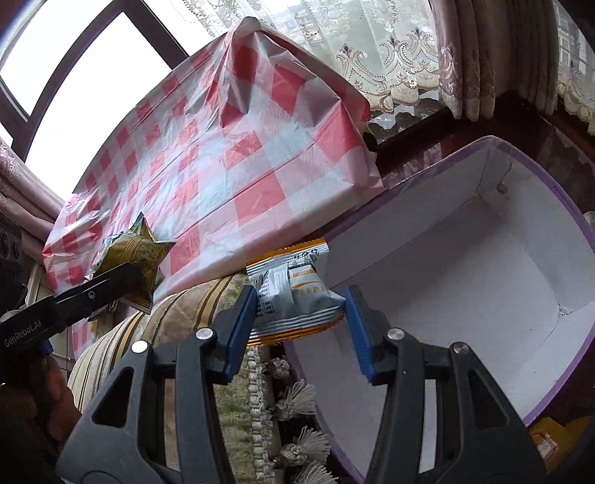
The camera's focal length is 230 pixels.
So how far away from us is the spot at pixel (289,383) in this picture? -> 153 mm from the camera.
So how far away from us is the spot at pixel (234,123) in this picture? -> 352 mm from the camera.
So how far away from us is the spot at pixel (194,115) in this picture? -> 445 mm from the camera.
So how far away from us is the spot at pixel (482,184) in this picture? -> 243 mm from the camera.
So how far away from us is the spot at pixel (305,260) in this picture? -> 138 mm from the camera.
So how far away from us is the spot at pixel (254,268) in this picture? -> 140 mm from the camera.
